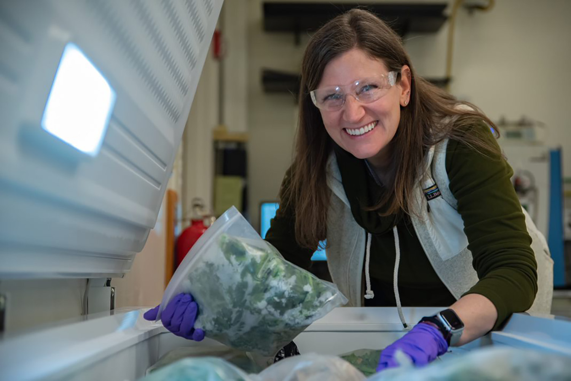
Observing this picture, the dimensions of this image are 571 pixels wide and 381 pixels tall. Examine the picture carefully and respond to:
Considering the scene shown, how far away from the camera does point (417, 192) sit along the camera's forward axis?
1210 millimetres

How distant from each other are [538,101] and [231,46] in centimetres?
276

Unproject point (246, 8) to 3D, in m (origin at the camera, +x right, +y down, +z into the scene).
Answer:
(-0.34, -1.57, 4.54)

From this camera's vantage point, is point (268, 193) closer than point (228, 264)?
No

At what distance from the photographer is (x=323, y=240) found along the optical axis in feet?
4.64

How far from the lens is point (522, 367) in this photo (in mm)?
473

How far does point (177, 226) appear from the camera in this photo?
2.57m

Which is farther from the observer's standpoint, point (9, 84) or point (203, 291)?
point (203, 291)

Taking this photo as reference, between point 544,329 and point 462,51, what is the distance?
4.32 meters

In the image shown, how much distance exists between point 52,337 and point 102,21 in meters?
0.36

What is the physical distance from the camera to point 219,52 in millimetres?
4125

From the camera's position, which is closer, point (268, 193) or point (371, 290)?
point (371, 290)

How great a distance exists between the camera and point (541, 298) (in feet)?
4.41

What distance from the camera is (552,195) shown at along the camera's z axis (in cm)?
402

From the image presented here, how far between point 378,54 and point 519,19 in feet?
13.7

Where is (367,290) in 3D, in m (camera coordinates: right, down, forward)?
(0.21, 0.25, 1.31)

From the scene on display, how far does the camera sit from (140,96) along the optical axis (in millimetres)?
763

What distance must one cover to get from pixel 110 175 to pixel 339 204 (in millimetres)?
762

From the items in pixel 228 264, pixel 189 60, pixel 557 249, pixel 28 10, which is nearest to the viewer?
pixel 28 10

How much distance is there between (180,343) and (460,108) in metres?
0.85

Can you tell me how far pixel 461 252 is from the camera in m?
1.26

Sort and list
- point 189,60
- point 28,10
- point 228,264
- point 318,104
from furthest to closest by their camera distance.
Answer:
point 318,104
point 189,60
point 228,264
point 28,10

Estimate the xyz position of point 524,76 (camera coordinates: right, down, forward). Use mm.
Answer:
(2145, -1024, 4727)
